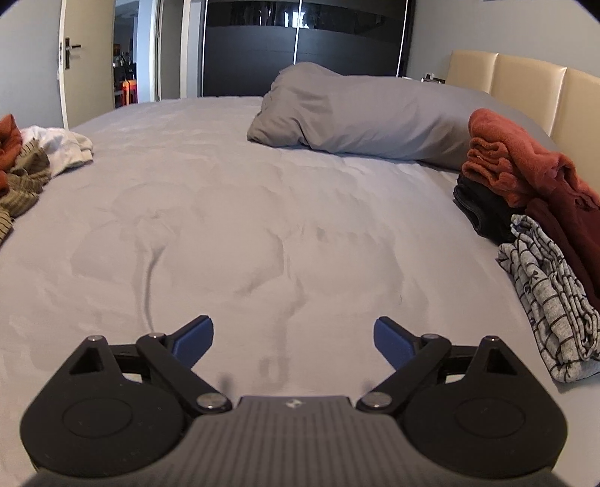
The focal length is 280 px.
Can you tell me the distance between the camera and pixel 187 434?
0.045 m

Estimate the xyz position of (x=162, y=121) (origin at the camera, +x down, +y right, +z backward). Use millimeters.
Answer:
(-429, -430, -766)

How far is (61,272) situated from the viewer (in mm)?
222

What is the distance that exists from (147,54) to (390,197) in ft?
11.586

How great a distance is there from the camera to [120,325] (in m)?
0.191

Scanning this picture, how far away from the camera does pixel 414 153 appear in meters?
0.577

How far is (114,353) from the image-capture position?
0.247 ft

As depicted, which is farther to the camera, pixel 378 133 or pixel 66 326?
pixel 378 133

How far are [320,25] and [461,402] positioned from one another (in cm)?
244.6

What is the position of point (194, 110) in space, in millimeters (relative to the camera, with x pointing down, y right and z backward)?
(-534, -374, -906)

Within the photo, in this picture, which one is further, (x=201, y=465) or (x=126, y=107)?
(x=126, y=107)

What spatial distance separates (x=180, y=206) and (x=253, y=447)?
348 mm

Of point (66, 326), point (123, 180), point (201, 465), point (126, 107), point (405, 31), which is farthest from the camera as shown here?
point (405, 31)

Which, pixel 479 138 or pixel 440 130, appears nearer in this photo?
pixel 479 138

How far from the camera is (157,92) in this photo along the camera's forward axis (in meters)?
2.698

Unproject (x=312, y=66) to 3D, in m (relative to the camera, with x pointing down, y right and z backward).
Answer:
(-0.806, 0.073, -1.015)

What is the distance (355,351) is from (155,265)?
200 mm

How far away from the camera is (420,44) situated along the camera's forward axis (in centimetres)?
159.5

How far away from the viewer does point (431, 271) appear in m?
0.290

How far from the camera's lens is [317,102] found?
0.610 meters

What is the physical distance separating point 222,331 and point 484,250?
357 millimetres

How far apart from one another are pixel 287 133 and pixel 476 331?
51.2 cm

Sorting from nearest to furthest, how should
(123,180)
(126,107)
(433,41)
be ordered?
(123,180), (126,107), (433,41)
